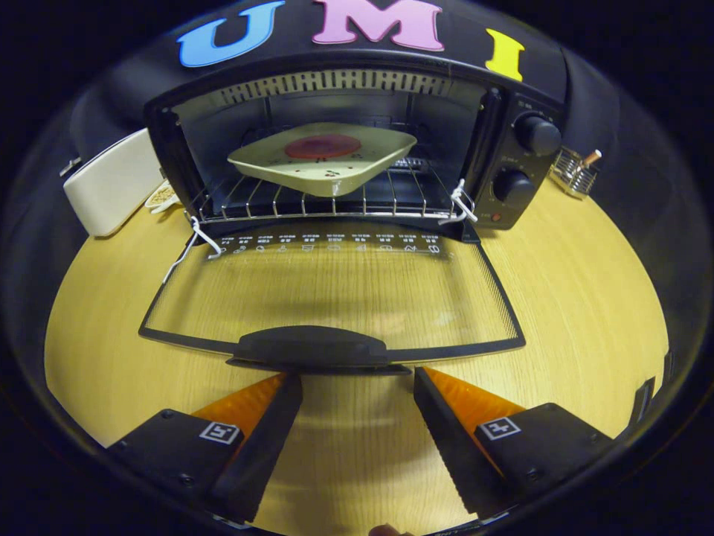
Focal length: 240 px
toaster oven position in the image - 512,170
